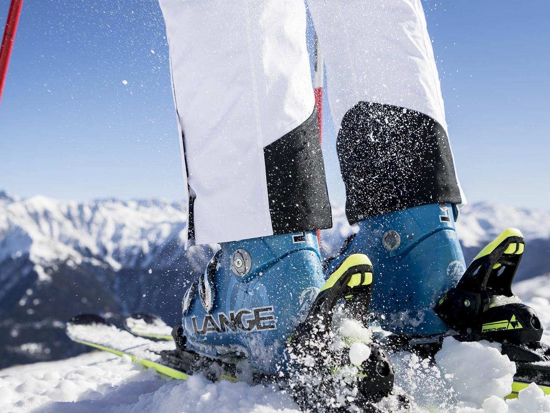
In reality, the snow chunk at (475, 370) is 12.8 cm wide.
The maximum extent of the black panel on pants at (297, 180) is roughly 19.5 cm.
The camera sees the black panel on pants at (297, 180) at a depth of 87.8 cm.
